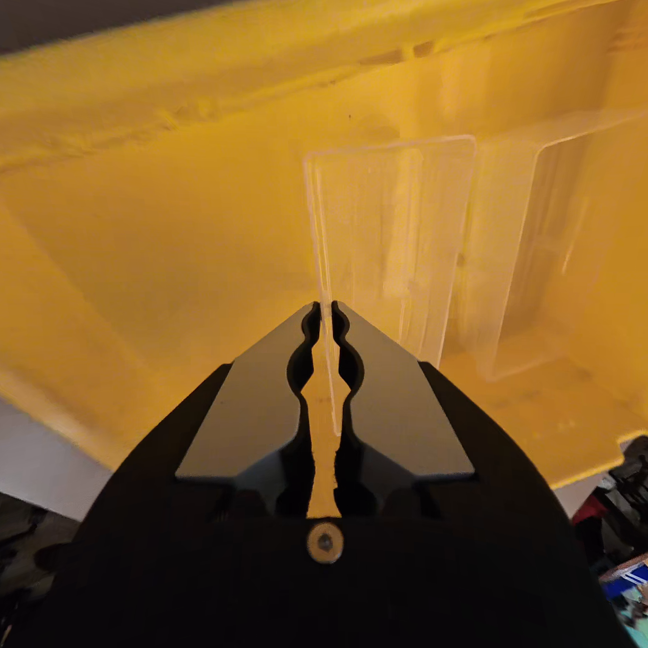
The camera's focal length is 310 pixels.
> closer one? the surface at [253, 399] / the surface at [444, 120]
the surface at [253, 399]
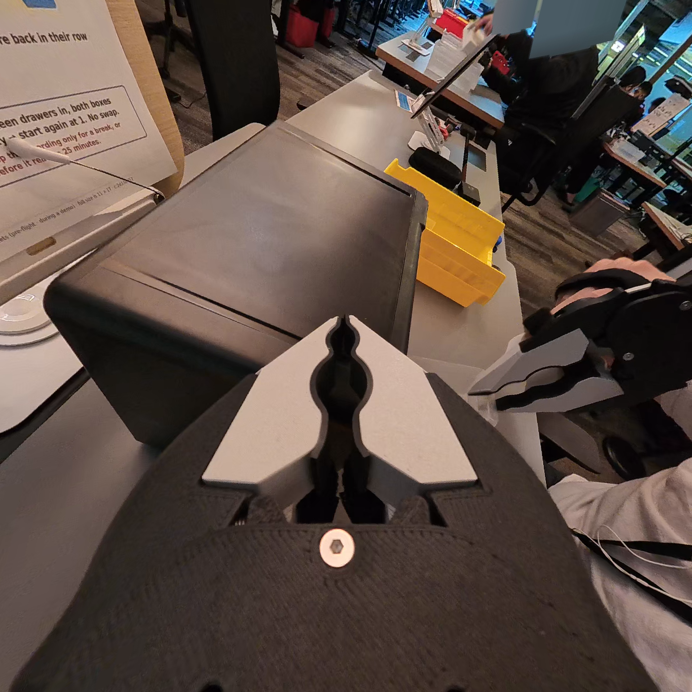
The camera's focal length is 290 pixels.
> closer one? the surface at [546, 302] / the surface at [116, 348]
the surface at [116, 348]
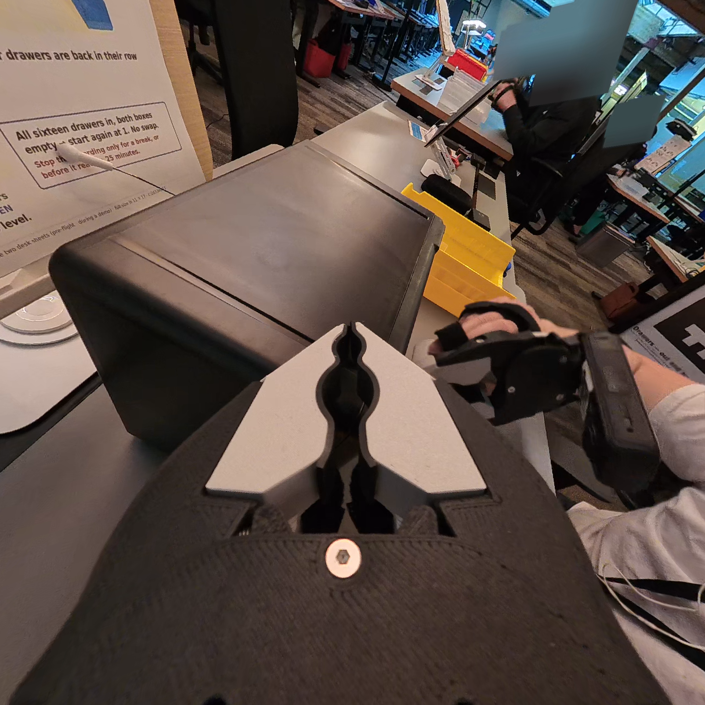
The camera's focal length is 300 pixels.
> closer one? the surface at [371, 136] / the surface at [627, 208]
the surface at [371, 136]
